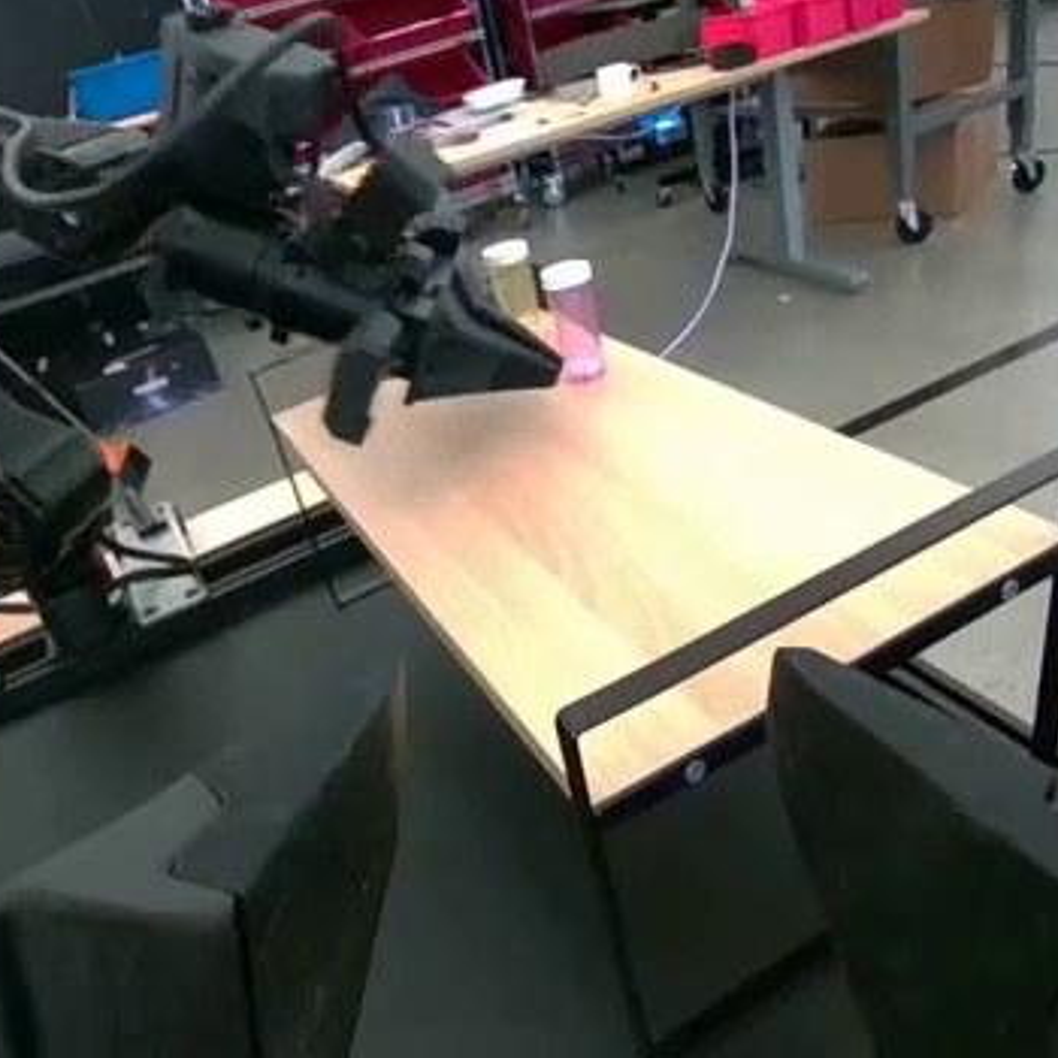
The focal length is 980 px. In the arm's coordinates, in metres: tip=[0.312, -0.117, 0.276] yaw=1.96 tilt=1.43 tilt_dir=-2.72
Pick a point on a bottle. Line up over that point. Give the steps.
Bottle: at (569, 273)
Going straight down, the gripper lands: below the picture
Gap right in the picture: about 0.015 m
Gap up in the picture: about 0.442 m
Picture right, in the arm's axes = (cos(yaw), sin(yaw)) = (cos(1.96), sin(1.96)) = (-0.379, 0.925)
Picture up, in the arm's axes = (-sin(yaw), cos(yaw)) = (-0.925, -0.379)
Move = gap right * picture right + gap up * picture up = 0.015 * (-0.379, 0.925) + 0.442 * (-0.925, -0.379) = (-0.415, -0.154) m
New position = tip + move = (0.312, -0.117) + (-0.415, -0.154) = (-0.103, -0.271) m
Distance to move = sqrt((-0.415)^2 + (-0.154)^2) = 0.443 m
Lined up already (within 0.02 m)? 0.443 >= 0.02, so no
